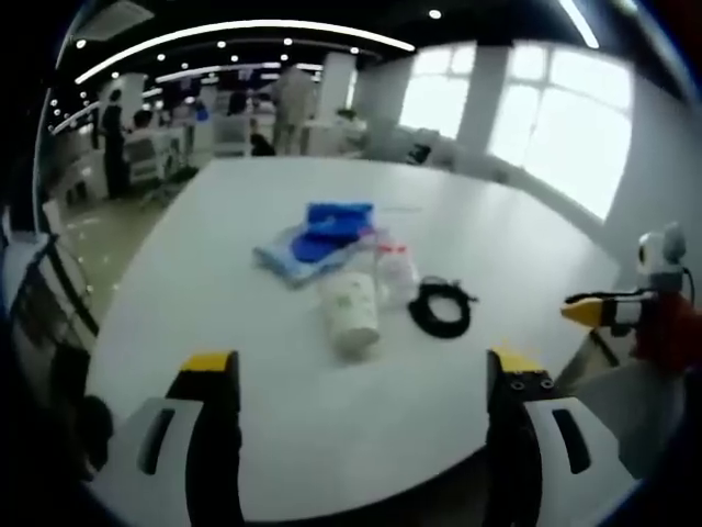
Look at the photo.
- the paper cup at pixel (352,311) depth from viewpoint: 0.248 meters
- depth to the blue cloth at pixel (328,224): 0.431 meters
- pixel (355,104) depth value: 5.147 meters
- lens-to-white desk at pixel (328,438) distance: 0.172 meters
